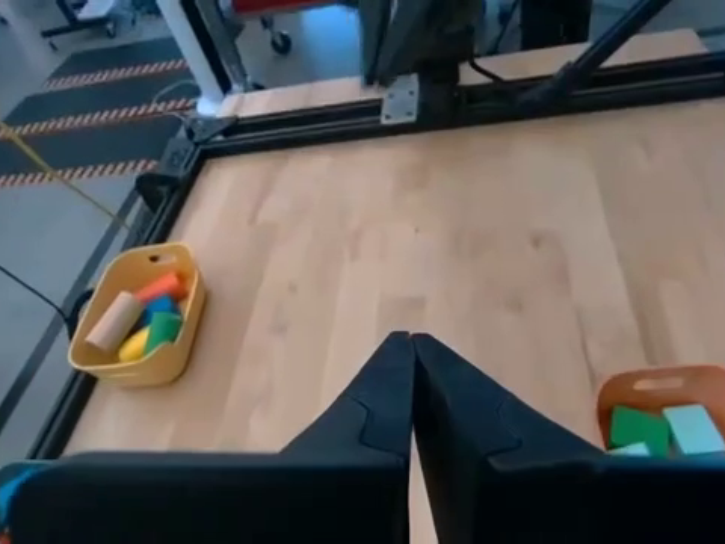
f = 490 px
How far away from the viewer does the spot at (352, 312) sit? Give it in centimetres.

about 50.5 cm

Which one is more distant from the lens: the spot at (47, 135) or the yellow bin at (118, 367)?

the spot at (47, 135)

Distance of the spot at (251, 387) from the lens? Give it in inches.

about 18.5 in

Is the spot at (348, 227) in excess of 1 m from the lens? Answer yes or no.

no

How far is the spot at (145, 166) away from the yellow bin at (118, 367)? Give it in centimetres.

about 220.0 cm

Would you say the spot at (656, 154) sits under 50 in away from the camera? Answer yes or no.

yes

